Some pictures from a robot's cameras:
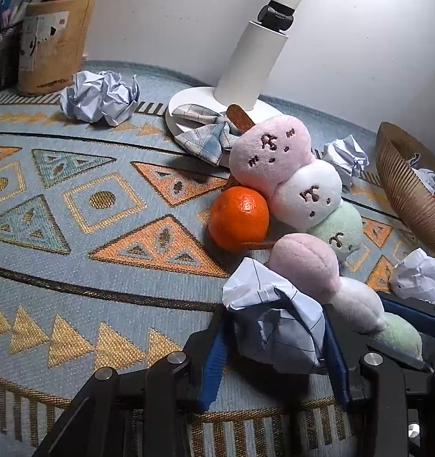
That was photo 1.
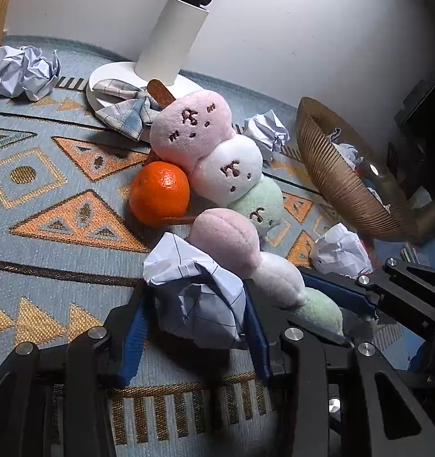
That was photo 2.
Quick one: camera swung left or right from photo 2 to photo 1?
left
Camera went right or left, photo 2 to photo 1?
left
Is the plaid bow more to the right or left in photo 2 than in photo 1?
left
